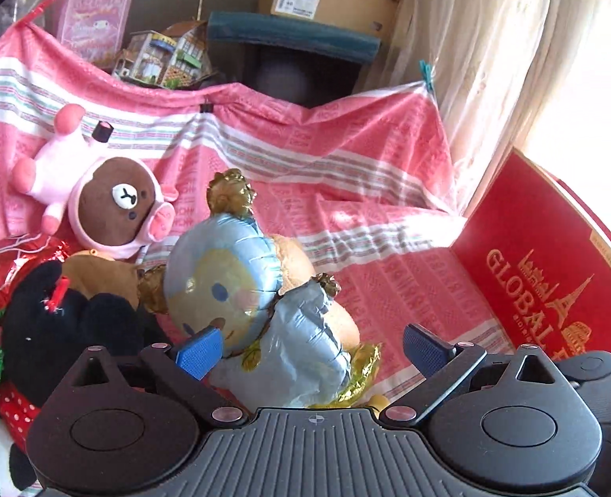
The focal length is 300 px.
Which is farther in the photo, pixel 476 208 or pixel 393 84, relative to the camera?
pixel 393 84

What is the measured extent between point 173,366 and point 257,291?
97 mm

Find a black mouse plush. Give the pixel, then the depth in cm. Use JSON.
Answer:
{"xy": [64, 317], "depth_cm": 14.4}

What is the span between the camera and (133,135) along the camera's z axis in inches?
15.57

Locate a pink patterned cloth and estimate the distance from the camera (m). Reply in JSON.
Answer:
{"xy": [341, 178], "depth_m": 0.600}

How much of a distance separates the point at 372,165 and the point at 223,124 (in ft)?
1.02

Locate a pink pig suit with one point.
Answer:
(66, 165)

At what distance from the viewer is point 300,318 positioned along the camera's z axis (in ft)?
0.54

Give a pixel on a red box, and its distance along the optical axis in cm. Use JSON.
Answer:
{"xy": [540, 258], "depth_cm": 35.5}

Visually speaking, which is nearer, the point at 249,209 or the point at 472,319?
the point at 249,209

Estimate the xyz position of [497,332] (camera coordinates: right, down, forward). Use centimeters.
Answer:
(32.4, 13.9, 40.6)

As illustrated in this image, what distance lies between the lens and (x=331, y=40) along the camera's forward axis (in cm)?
49.8

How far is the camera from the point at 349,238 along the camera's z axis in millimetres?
502

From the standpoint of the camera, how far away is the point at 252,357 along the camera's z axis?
17.1 centimetres

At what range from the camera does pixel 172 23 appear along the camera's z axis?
0.63 meters

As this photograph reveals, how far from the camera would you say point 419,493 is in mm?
33

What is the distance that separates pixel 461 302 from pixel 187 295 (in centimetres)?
43.0

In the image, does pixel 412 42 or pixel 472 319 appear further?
pixel 412 42

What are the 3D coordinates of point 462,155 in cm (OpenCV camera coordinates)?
(37.3, -22.5, 60.7)

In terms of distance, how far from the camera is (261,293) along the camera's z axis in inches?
6.79

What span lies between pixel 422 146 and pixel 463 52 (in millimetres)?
240
